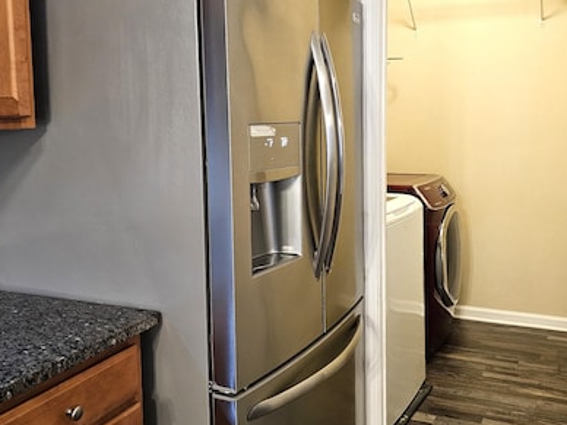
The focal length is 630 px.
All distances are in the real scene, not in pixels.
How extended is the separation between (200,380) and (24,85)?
83 cm

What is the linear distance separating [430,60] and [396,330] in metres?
2.14

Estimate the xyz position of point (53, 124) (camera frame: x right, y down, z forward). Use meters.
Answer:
(-0.59, -0.23, 1.65)

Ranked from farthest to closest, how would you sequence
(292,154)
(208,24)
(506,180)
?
(506,180) → (292,154) → (208,24)

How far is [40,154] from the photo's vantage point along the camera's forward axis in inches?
66.4

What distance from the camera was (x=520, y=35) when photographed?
381 cm

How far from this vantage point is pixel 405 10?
4.12 m

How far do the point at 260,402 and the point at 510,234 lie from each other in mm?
2887

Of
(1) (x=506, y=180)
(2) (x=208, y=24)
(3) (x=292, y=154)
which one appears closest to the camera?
(2) (x=208, y=24)

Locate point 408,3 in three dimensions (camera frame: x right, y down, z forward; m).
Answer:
(0.83, -1.39, 4.10)

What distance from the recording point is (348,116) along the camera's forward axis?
2.01 meters

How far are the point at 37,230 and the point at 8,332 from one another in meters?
0.35

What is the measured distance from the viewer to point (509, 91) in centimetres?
390

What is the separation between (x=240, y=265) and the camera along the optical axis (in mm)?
1499

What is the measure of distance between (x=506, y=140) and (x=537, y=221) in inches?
21.4

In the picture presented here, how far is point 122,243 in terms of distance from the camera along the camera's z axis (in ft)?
5.29

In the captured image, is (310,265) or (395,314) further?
(395,314)

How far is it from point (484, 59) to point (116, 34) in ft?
9.81

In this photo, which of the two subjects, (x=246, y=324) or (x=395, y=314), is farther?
(x=395, y=314)

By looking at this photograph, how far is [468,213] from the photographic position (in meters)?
4.14

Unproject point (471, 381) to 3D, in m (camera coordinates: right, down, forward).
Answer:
(0.98, 0.88, 3.29)

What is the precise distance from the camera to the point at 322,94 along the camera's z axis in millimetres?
1759

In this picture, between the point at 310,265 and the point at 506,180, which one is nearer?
the point at 310,265
